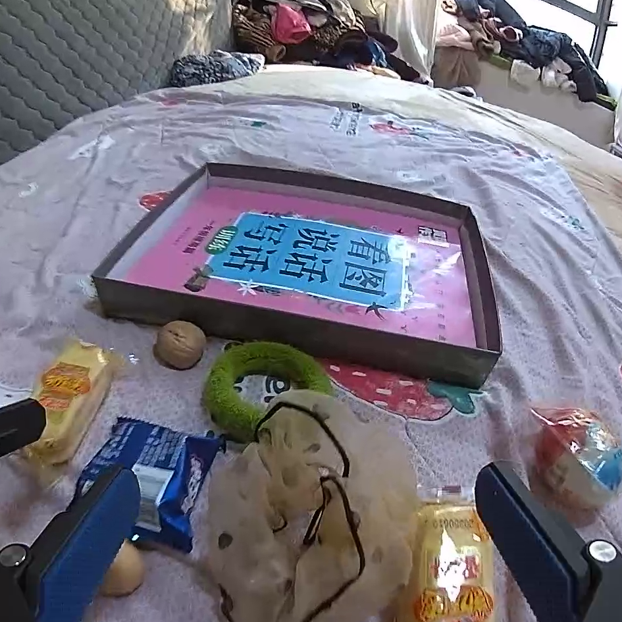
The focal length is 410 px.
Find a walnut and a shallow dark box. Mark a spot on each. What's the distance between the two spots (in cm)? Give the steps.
Walnut: at (180, 344), depth ~ 25.5 cm
Shallow dark box: at (307, 343), depth ~ 27.0 cm
Difference in the image plane ~ 8.3 cm
Depth difference = 27.0 - 25.5 = 1.5 cm
Straight-line distance = sqrt(difference in the image plane**2 + depth difference**2) = sqrt(8.3**2 + 1.5**2) = 8.4 cm
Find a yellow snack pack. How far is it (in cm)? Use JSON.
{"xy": [68, 396], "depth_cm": 20.1}
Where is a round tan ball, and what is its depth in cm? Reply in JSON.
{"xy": [123, 574], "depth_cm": 14.3}
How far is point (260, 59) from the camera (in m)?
1.191
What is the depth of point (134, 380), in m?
0.247
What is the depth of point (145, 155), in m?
0.501
